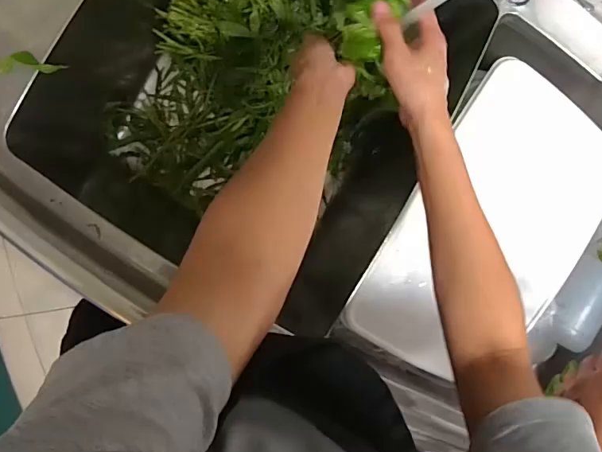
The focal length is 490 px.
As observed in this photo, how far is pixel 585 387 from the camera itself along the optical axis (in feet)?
1.327

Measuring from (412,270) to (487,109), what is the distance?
0.653 ft

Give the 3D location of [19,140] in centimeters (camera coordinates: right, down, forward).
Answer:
(-53.4, -14.3, 80.8)

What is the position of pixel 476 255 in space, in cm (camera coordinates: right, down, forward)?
(13.9, 2.7, 37.2)

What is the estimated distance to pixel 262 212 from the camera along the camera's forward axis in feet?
1.032

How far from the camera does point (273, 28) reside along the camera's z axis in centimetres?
64.6

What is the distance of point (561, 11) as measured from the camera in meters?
0.514

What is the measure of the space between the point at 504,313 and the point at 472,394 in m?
0.069

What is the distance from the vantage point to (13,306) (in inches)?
50.76

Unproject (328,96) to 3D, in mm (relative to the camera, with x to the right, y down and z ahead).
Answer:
(25, -114, 419)

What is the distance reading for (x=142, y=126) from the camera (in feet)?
2.645

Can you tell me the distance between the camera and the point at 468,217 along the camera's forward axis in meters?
0.378

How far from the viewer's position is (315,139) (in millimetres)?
392

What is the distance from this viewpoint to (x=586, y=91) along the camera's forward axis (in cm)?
63.8
